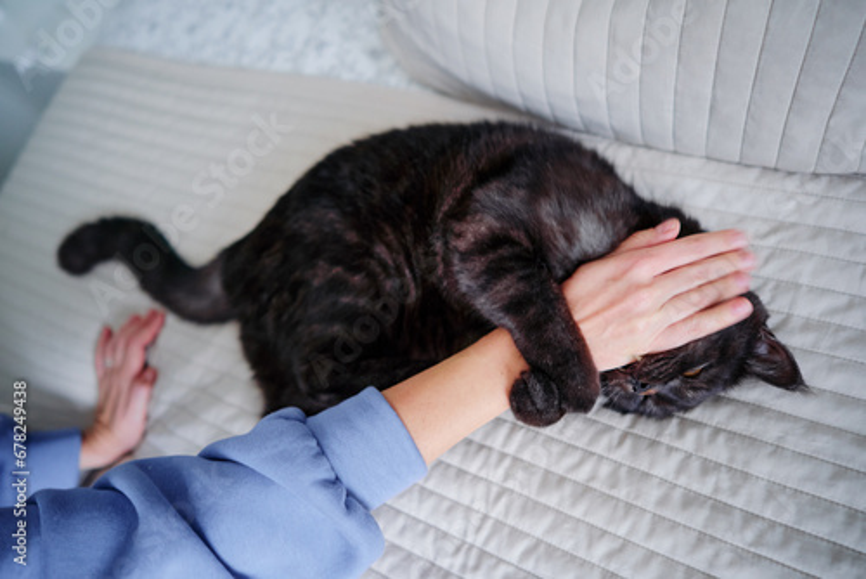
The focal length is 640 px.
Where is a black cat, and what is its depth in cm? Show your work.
Pixel: (433, 274)
Endpoints: (64, 243), (761, 305)
Size in pixels = √((761 − 64)² + (305 − 243)²) = 700 px
Actual size ≈ 62.0 cm
Distance = focal length × actual size / size in pixels = 640 × 62.0 / 700 = 56.7 cm
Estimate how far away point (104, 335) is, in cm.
66.7
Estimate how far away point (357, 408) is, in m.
0.452
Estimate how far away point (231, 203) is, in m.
0.714
